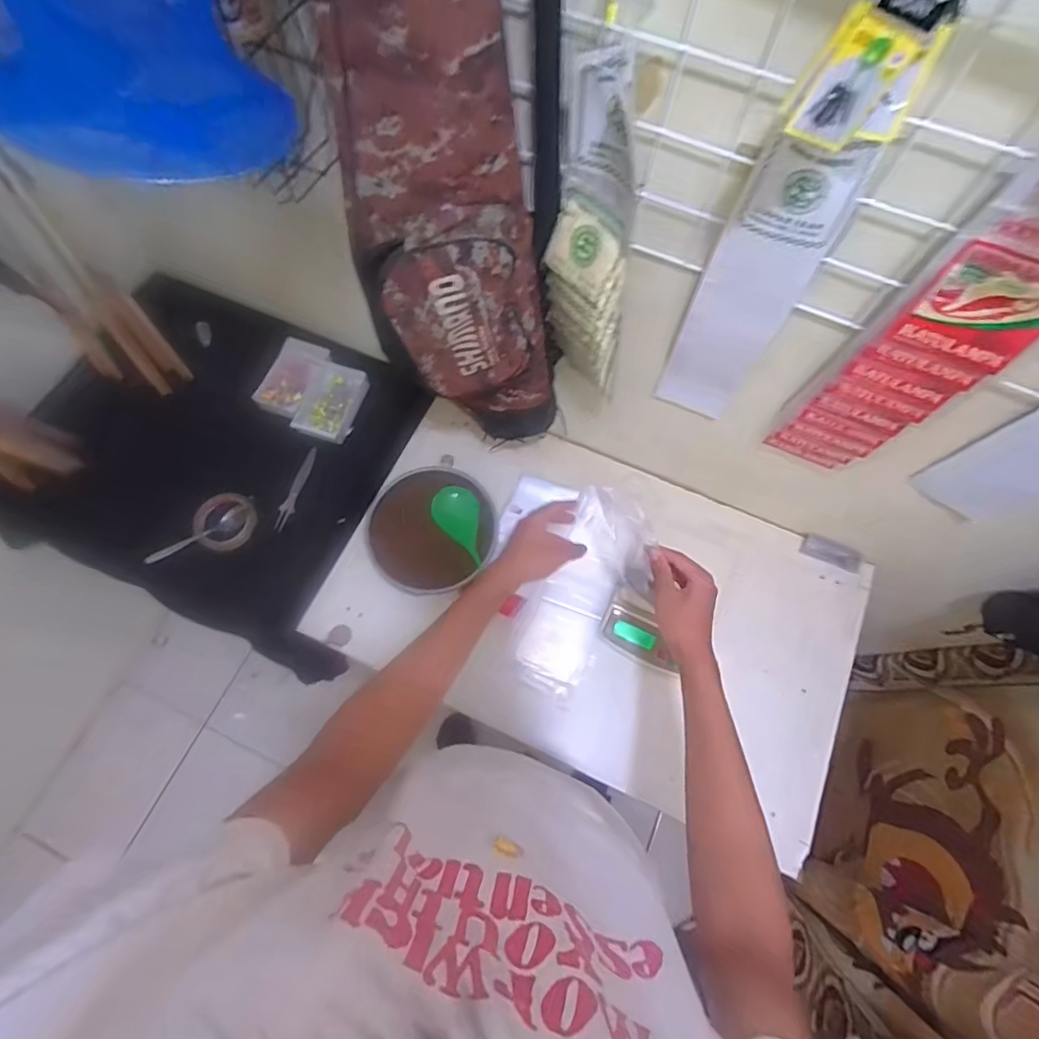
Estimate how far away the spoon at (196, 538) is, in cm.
87.0
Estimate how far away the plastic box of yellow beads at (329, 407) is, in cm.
95.9
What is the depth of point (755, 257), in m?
0.545
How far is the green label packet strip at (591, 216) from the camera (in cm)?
54.6
